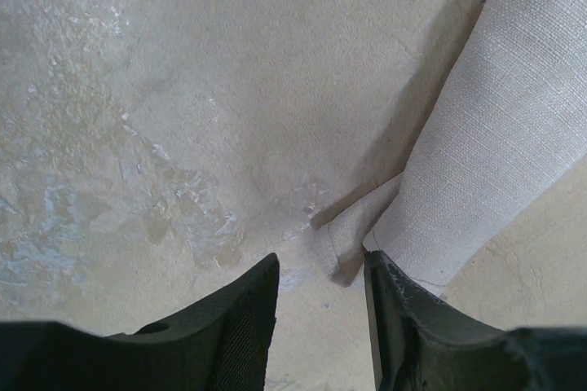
Prompt: Quick sanity check: is the cloth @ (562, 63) closer than 6.9 centimeters to the end effector tips? Reply YES or NO.
Response: NO.

